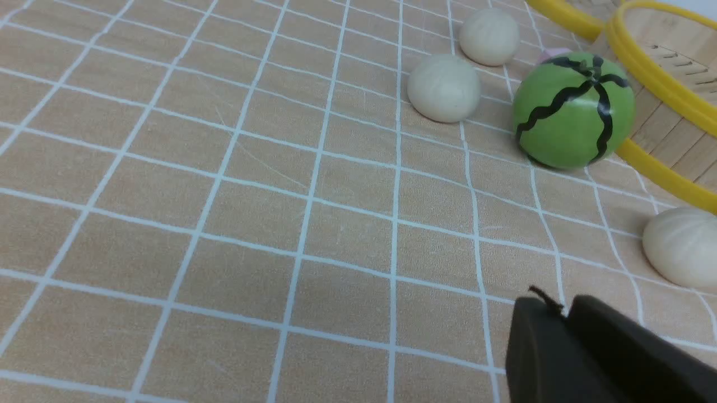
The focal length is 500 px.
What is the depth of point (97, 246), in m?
0.215
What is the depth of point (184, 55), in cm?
32.1
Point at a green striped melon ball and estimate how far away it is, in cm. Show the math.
Pixel: (573, 105)
Edges: (574, 52), (574, 168)
Apparent span = 168 - 52 = 116 px
Physical span ≈ 7.3 cm
Distance from the camera = focal length · physical span / apparent span = 500 · 7.3 / 116 = 31.5 cm
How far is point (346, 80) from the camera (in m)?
0.355
